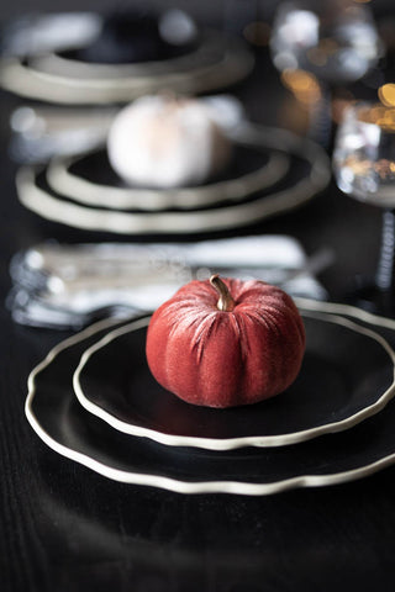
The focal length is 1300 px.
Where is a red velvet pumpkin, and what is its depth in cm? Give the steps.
Location: (226, 342)
Opposite edges: (146, 349), (304, 336)
Size in the image = √((304 − 146)² + (349 − 336)²) = 159 px
Physical size ≈ 10.4 cm
Distance = focal length × physical size ÷ size in the image = 1300 × 10.4 ÷ 159 = 85.0 cm
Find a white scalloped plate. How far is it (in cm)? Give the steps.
Location: (189, 218)
Opposite edges: (29, 209), (330, 176)
Size in the image = √((330 − 29)² + (209 − 176)²) = 303 px
Physical size ≈ 27.0 cm
Distance = focal length × physical size ÷ size in the image = 1300 × 27.0 ÷ 303 = 115.8 cm
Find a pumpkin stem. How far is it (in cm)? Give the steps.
Location: (224, 294)
Opposite edges: (214, 275), (230, 311)
Size in the image = √((230 − 214)² + (311 − 275)²) = 39 px
Physical size ≈ 2.6 cm
Distance = focal length × physical size ÷ size in the image = 1300 × 2.6 ÷ 39 = 86.7 cm
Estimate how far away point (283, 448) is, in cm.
83.6
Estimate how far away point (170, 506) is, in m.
0.825
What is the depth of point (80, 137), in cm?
147.0
